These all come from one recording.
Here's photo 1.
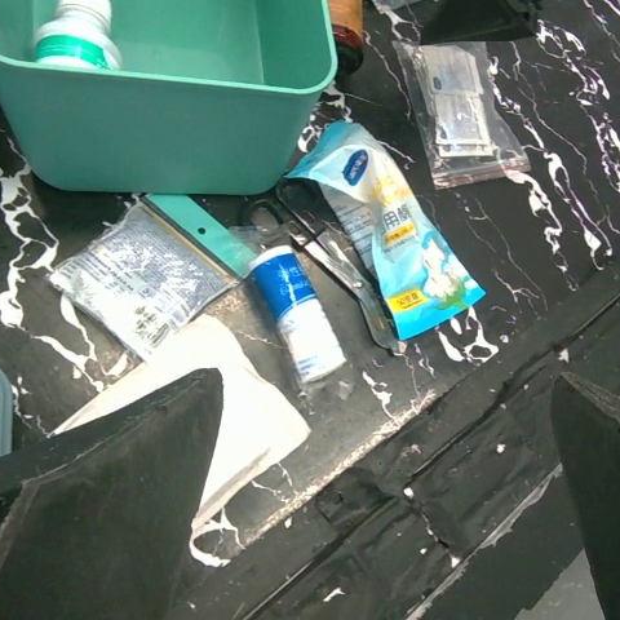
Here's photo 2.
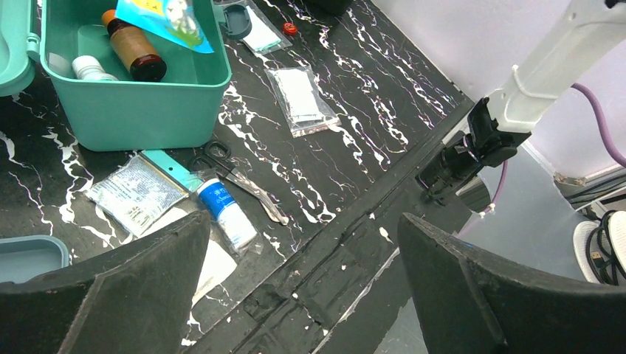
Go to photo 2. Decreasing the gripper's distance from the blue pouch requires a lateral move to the left.
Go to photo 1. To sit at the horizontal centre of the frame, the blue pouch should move left.
